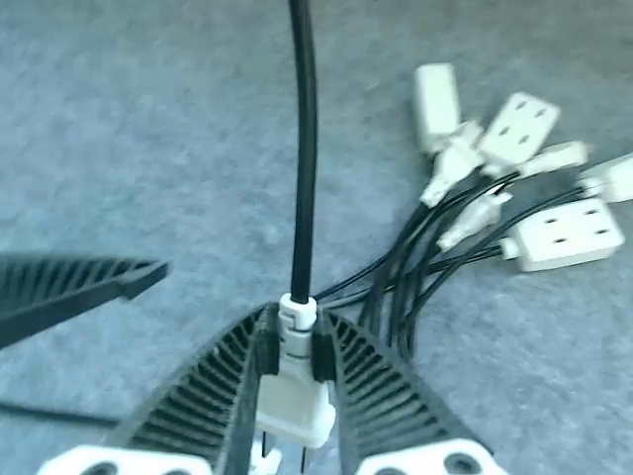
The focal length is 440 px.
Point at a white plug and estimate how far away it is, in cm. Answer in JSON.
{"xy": [579, 232], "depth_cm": 23.3}
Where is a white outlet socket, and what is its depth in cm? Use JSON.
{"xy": [521, 126], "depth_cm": 26.3}
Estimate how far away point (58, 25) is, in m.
0.38
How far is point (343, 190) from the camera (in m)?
0.28
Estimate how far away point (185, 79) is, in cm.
33.4
